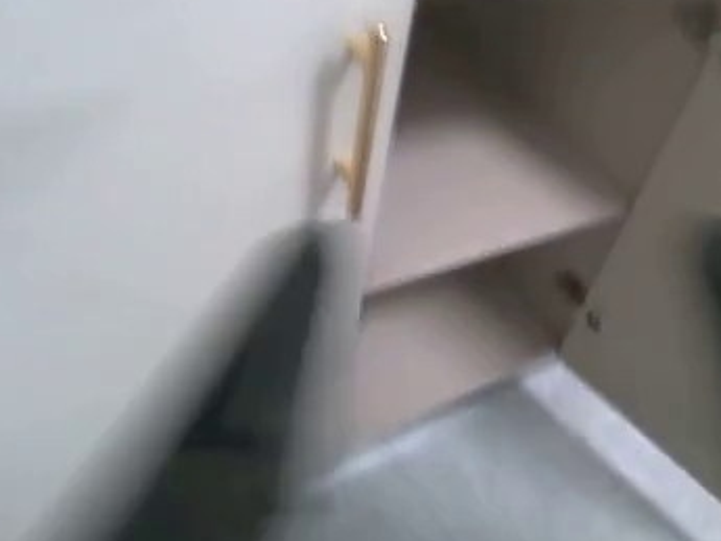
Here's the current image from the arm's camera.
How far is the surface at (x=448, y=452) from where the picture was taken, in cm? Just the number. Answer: 99.3
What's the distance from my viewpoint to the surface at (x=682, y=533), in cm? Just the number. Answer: 93.7
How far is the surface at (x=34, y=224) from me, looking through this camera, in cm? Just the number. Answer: 41.5
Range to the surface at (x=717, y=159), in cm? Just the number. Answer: 66.0
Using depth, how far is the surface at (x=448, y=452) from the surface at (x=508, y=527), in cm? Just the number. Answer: 13.6
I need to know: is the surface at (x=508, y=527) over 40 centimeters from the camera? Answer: Yes.
